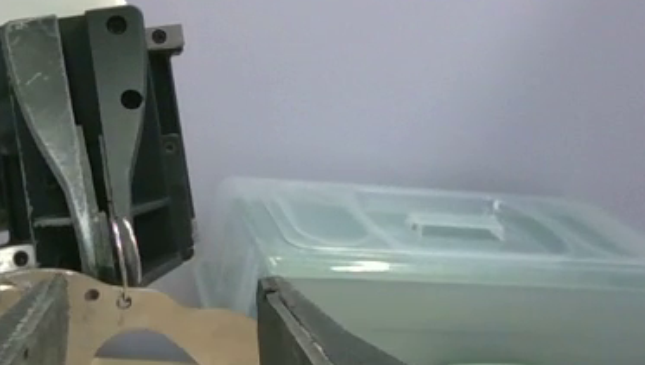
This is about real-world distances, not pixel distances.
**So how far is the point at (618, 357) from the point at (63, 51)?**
Approximately 58.2 cm

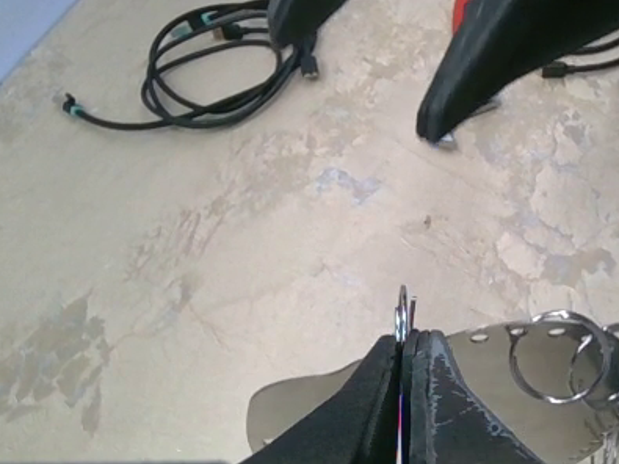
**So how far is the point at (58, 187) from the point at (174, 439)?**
Approximately 29.4 cm

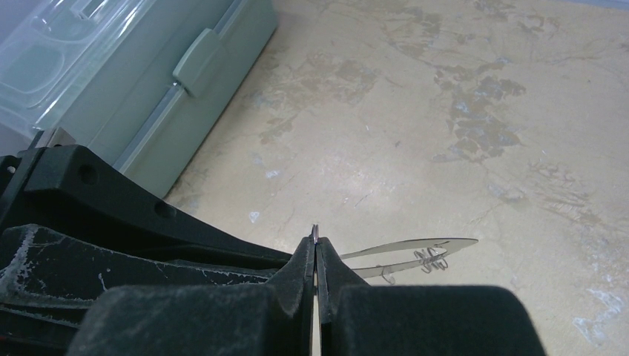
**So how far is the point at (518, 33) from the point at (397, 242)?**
Approximately 38.1 cm

